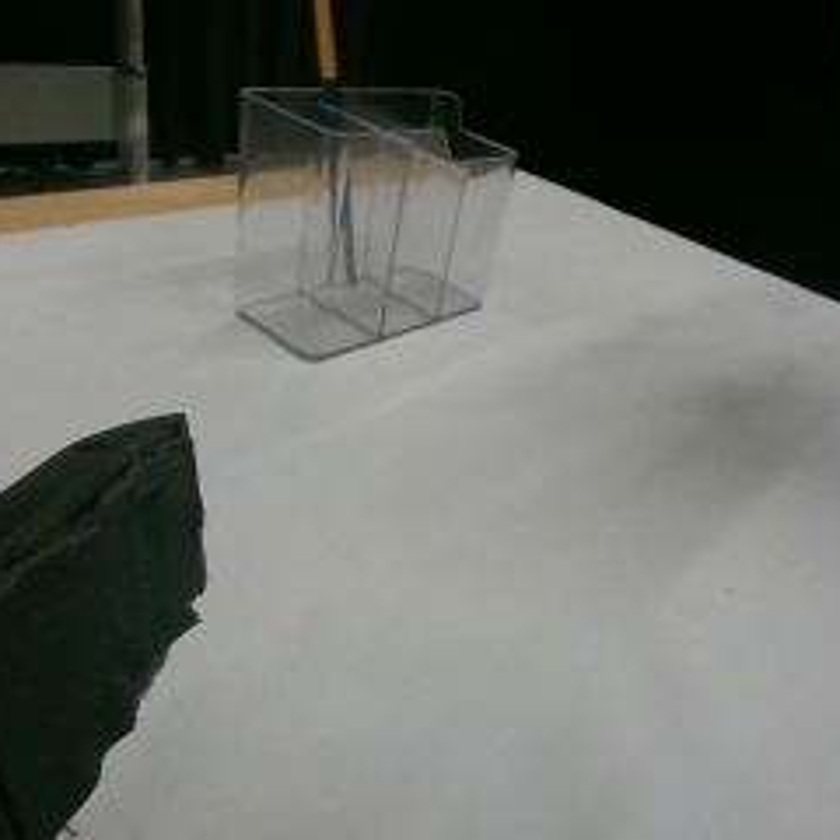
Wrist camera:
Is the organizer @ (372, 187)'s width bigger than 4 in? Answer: Yes
